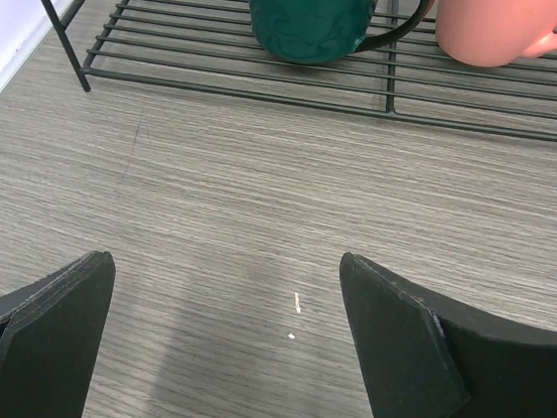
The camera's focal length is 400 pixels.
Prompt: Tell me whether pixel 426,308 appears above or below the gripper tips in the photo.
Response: Below.

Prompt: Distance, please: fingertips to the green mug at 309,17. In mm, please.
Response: Approximately 167 mm.

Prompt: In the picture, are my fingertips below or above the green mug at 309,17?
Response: Below.

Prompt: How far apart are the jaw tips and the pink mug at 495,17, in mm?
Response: Approximately 219 mm.

